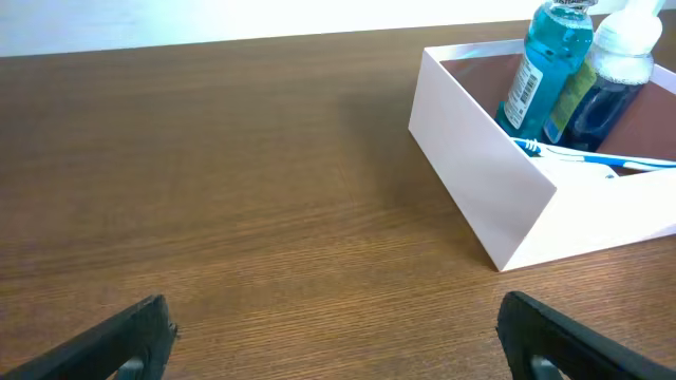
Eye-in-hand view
Q1. Distance of the teal bottle at <560, 37> from the lens? Answer in cm. Use a full sentence.
A1. Along the camera's viewing axis, the teal bottle at <560, 37> is 26.6 cm out.

Q2. Is the teal bottle at <560, 37> left or right of the robot hand? Use a full sentence.
A2. In this image, the teal bottle at <560, 37> sits on the gripper's right.

Q3. I need to center on the toothbrush. Shift left or right? Use a full sentence.
A3. Compared with the jaws, the toothbrush is off to the right.

